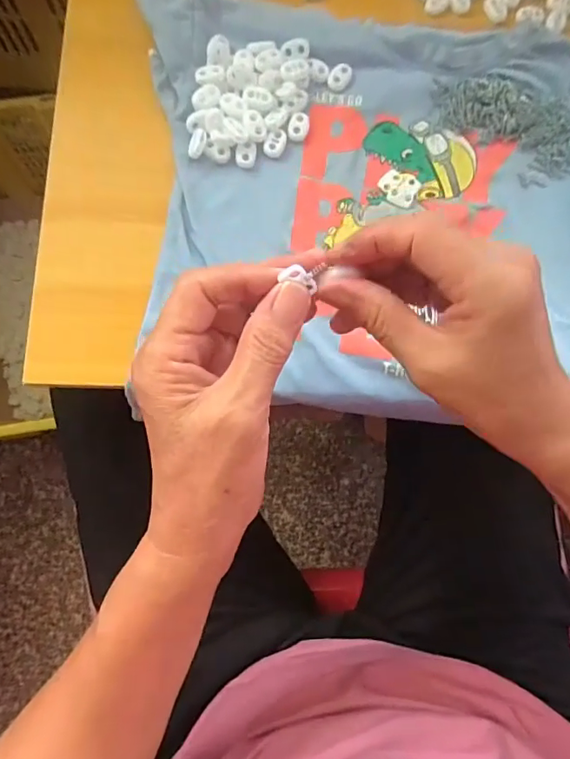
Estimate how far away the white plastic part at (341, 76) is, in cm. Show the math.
Edges: (340, 63), (340, 92)
Physical size ≈ 2.2 cm
Size in the image = 92 - 63 = 29 px
Focal length ≈ 480 px
Depth = focal length · physical size / size in the image = 480 · 2.2 / 29 = 36.4 cm
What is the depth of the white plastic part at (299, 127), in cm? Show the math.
Edges: (298, 112), (298, 143)
Physical size ≈ 2.3 cm
Size in the image = 143 - 112 = 31 px
Depth = focal length · physical size / size in the image = 480 · 2.3 / 31 = 35.6 cm
